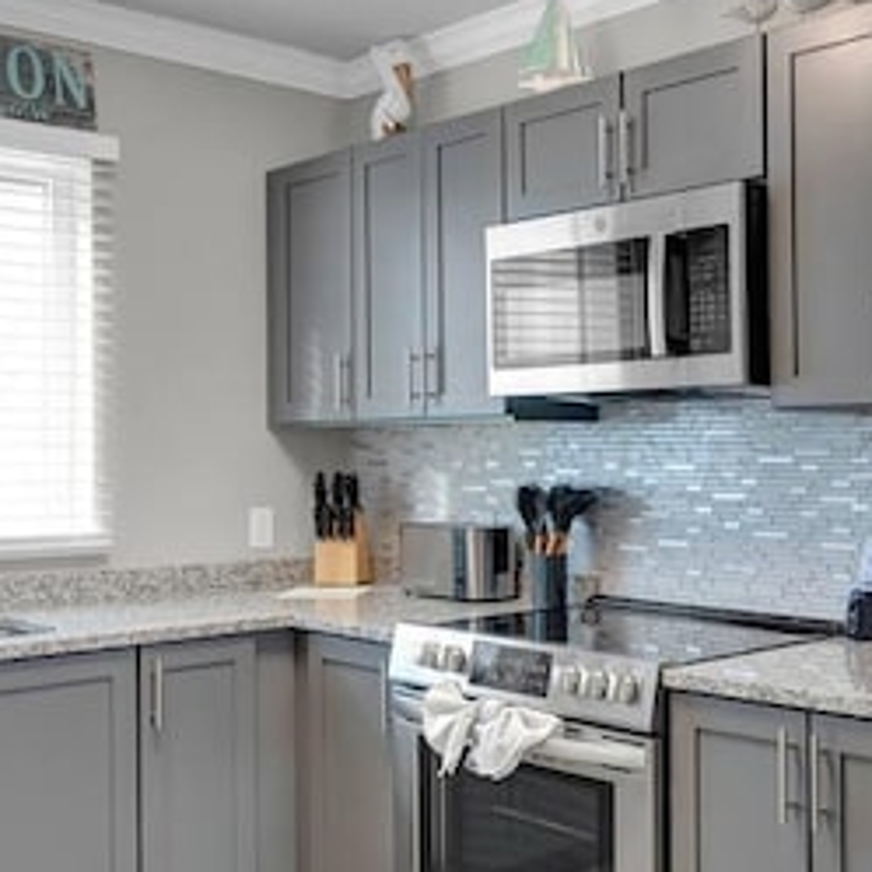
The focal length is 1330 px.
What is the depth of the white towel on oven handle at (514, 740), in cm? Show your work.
Edge pixels: (478, 710), (560, 730)
Actual span ~ 16.7 cm
Apparent span = sqrt((560 - 478)**2 + (730 - 710)**2) = 84 px
Distance = focal length * actual span / apparent span = 1330 * 16.7 / 84 = 264.4 cm
